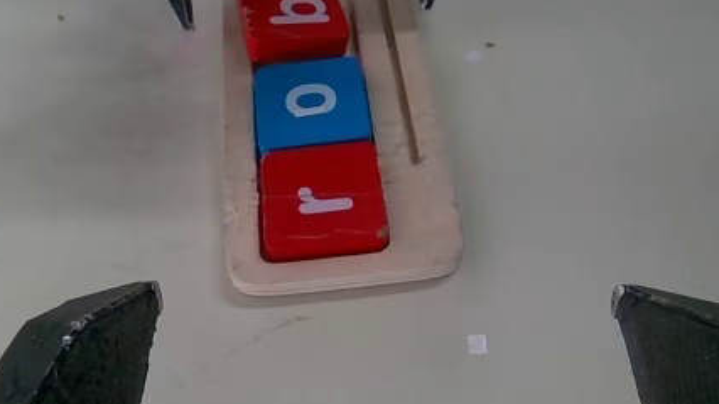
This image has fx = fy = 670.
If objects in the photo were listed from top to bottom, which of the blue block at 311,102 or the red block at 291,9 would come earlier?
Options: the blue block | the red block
the red block
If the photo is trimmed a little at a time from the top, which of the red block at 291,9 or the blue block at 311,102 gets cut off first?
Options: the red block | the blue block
the red block
